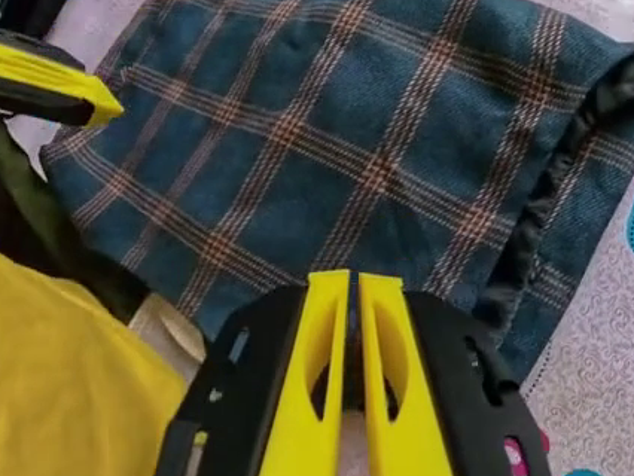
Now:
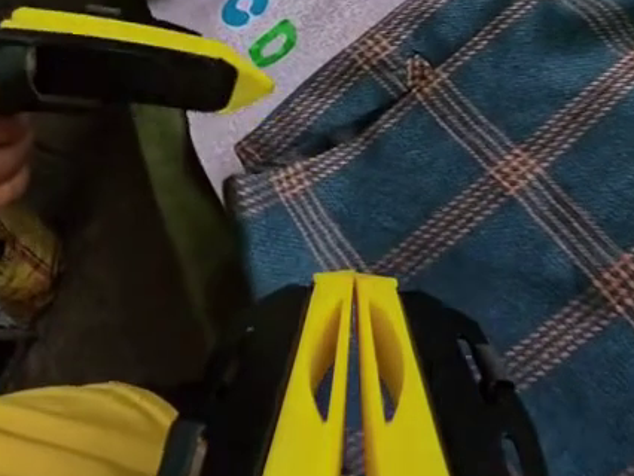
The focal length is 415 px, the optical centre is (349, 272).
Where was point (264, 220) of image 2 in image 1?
[69, 179]
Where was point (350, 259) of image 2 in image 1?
[107, 175]
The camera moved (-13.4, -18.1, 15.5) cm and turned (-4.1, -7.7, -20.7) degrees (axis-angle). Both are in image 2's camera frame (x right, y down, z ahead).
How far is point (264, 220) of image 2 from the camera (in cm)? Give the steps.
Match in image 1: (69, 179)
Lens distortion: too large to triangulate
Depth by eye ≈ 23.3 cm
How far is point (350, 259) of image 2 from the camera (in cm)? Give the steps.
Match in image 1: (107, 175)
Lens distortion: too large to triangulate
Depth by eye ≈ 21.7 cm
